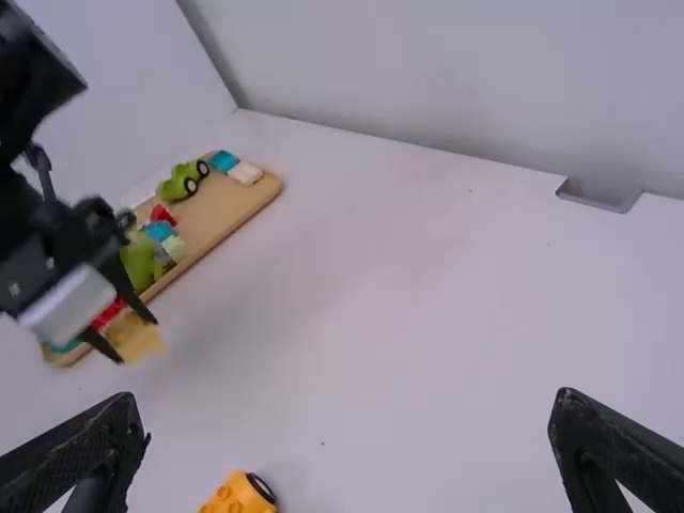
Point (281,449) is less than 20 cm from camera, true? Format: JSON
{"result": false}

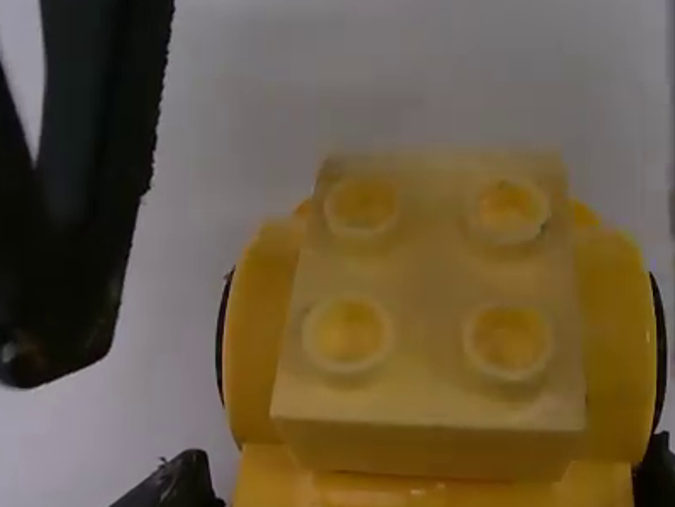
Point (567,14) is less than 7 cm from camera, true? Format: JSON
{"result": false}

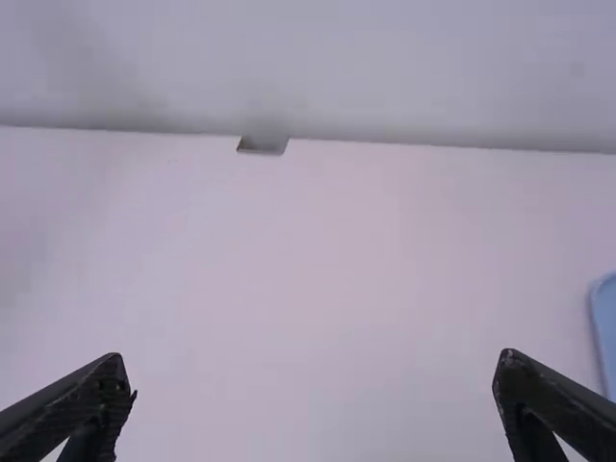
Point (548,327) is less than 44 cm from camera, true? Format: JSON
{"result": true}

